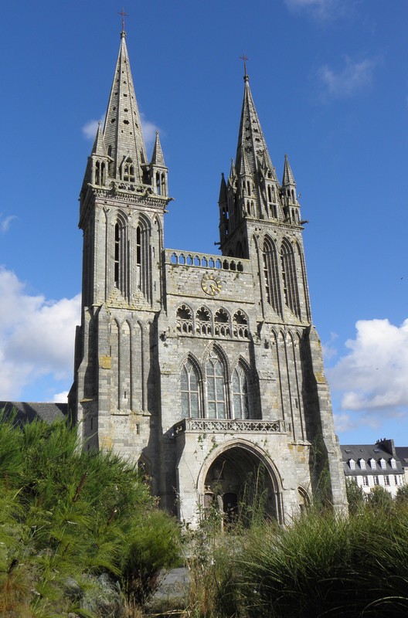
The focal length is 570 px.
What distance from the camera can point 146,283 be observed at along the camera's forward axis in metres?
31.6

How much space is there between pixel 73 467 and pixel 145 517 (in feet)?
7.10

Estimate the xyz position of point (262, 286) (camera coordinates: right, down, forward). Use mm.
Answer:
(3542, -1384, 34531)

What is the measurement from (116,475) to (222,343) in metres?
20.6

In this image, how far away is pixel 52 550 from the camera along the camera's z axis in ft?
25.7

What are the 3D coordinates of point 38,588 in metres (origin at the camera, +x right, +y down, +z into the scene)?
(-2.04, 3.44, 7.00)

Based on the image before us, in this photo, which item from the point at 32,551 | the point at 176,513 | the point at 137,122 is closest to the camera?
the point at 32,551

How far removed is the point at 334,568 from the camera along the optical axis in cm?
694

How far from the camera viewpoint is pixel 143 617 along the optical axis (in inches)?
346

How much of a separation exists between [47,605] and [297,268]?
3040 cm

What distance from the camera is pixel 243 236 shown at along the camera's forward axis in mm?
35938

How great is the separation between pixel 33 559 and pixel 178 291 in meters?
25.0

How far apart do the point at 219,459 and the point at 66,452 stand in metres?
19.2

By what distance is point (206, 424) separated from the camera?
27297mm

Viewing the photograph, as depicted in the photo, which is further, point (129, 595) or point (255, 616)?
point (129, 595)

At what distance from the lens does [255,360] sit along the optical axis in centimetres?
3183

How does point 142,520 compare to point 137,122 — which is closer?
point 142,520

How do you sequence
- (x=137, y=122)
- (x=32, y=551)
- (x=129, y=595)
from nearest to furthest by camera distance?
(x=32, y=551) < (x=129, y=595) < (x=137, y=122)

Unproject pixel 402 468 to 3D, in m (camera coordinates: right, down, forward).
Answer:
(21.76, 17.52, 62.44)

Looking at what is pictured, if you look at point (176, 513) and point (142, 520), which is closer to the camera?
point (142, 520)

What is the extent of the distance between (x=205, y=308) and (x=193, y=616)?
24.4 m

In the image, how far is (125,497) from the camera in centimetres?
1066

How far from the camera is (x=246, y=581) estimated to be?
316 inches
